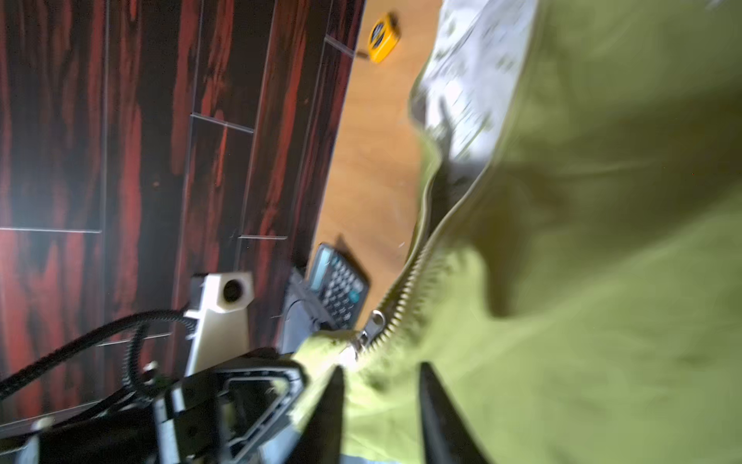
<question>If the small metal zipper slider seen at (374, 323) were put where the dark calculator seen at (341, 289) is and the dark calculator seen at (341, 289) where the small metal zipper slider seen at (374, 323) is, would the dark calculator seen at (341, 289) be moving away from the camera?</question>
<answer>no</answer>
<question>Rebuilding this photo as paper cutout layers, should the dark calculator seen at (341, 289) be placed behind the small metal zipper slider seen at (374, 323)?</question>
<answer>yes</answer>
